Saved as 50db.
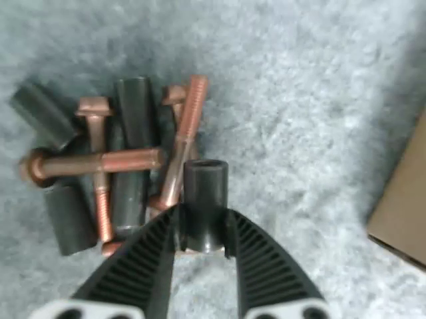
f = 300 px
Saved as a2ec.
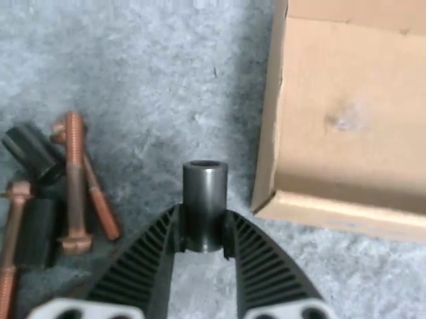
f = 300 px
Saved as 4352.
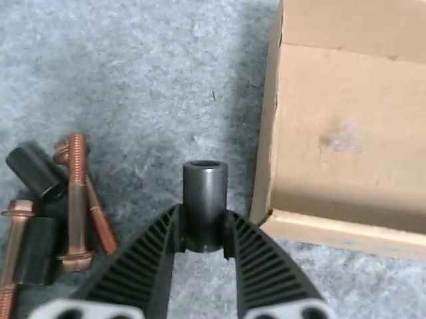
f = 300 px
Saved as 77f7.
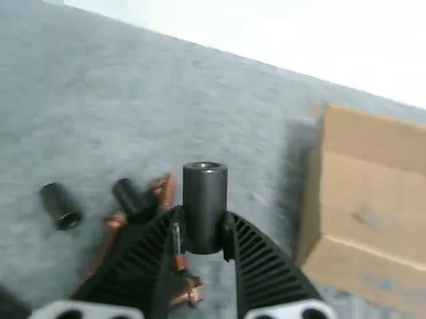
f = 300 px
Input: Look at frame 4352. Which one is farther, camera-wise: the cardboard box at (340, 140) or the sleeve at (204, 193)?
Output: the cardboard box
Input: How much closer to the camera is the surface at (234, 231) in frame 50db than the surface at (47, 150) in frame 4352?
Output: 7.2 centimeters
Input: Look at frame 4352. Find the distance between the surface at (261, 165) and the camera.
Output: about 16.0 centimeters
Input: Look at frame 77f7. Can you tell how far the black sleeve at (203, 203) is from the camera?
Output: about 12.2 centimeters
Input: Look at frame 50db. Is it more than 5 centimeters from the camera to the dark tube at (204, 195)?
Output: yes
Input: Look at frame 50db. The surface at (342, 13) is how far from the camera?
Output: about 15.4 centimeters
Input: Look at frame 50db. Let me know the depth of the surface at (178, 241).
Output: about 11.4 centimeters
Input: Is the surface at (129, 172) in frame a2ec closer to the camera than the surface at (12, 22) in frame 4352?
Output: yes
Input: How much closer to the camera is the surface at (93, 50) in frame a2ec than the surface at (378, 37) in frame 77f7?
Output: 16.1 centimeters
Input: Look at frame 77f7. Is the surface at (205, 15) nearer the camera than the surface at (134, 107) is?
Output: no
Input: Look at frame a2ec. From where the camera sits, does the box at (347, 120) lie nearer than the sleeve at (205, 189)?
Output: no
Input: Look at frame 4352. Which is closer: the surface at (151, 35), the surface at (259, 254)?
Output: the surface at (259, 254)
